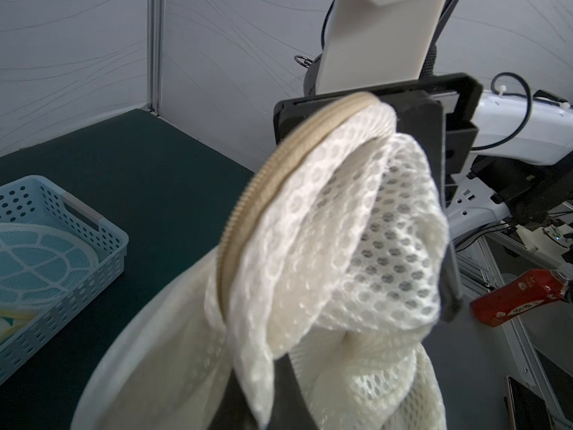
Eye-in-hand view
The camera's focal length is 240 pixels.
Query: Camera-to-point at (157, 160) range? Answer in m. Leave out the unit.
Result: 0.612
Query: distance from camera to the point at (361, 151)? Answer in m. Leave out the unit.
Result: 0.079
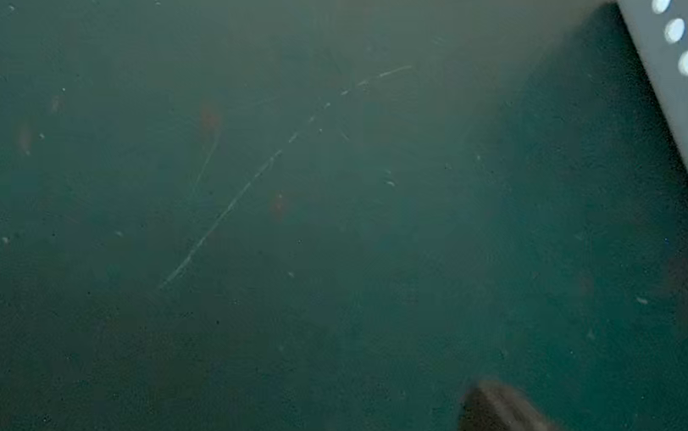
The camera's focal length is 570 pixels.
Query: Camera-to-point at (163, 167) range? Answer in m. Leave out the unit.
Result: 0.181
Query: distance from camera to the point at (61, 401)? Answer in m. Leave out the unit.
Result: 0.146
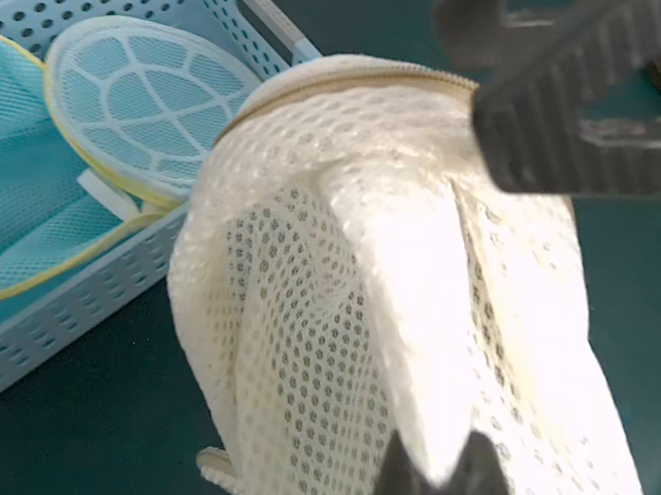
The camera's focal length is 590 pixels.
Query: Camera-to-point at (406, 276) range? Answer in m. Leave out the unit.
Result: 0.094
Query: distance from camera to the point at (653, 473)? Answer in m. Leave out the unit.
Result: 0.421
